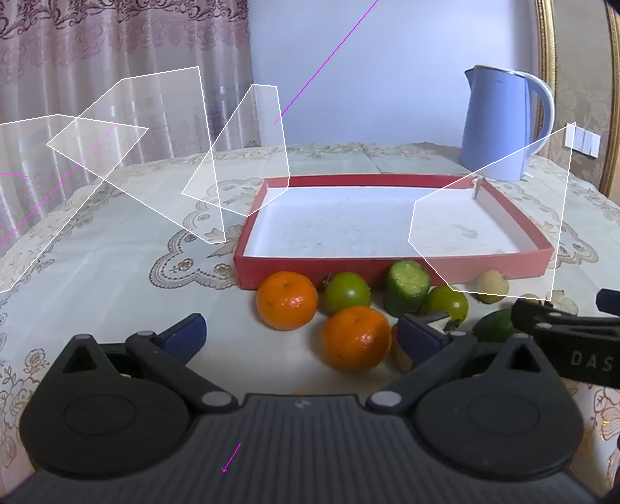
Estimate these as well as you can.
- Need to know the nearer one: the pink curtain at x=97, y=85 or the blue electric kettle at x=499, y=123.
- the blue electric kettle
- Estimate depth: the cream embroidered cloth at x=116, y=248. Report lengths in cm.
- approx. 31 centimeters
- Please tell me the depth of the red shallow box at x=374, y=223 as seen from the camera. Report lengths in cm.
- approx. 33 centimeters
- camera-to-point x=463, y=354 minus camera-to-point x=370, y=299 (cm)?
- approx. -13 centimeters
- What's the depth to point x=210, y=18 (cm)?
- approx. 90 centimeters
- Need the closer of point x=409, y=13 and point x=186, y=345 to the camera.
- point x=186, y=345
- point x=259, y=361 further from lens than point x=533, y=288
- no
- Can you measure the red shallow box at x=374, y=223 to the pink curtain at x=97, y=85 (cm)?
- approx. 89 centimeters
